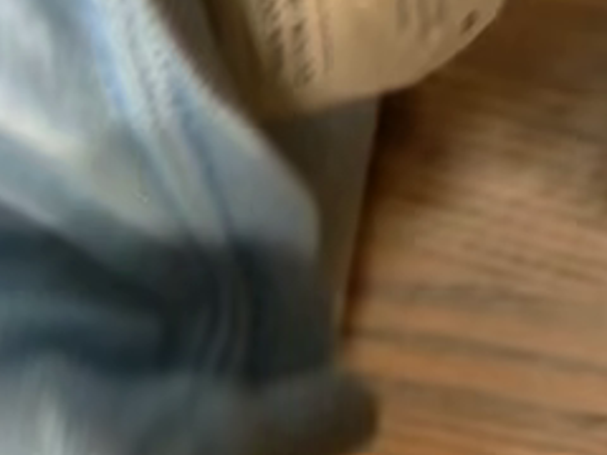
the spot at pixel (x=557, y=345) depth from viewpoint ... 12.4 cm
the spot at pixel (x=168, y=109) depth from viewpoint ... 10.3 cm
the spot at pixel (x=153, y=248) depth from viewpoint ... 12.4 cm
the spot at pixel (x=332, y=99) depth from viewpoint ... 10.5 cm
the spot at pixel (x=239, y=190) depth from viewpoint ... 11.1 cm
the spot at pixel (x=170, y=125) depth from viewpoint ... 10.5 cm
the spot at pixel (x=545, y=208) depth (from camera) ... 11.0 cm
